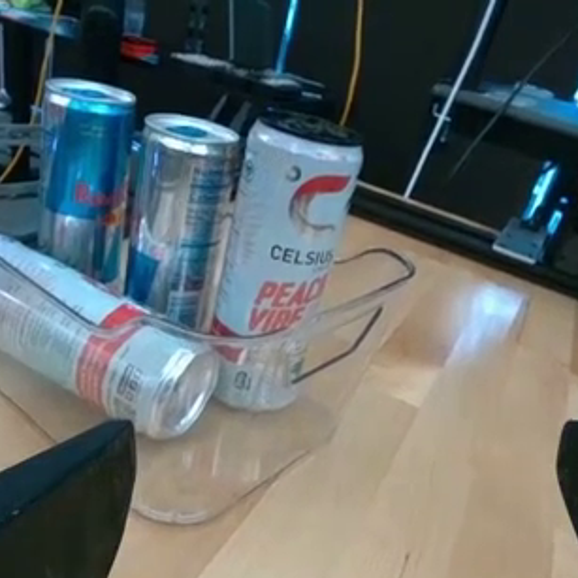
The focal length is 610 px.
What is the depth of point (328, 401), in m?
0.40
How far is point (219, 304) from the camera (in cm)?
33.3
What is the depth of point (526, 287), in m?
0.67
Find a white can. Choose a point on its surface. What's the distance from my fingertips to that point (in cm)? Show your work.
Where the fingertips would meet: pixel (333, 451), depth ≈ 11.0 cm
White can: pixel (302, 162), depth ≈ 27.3 cm
Ahead = object depth - fingertip depth = 27.3 - 11.0 = 16.3 cm
Right of the fingertips ≈ 0.1 cm
Down from the fingertips ≈ -10.1 cm
Total distance = sqrt(ahead^2 + right^2 + down^2) = sqrt(16.3^2 + 0.1^2 + (-10.1)^2) = 19.2 cm
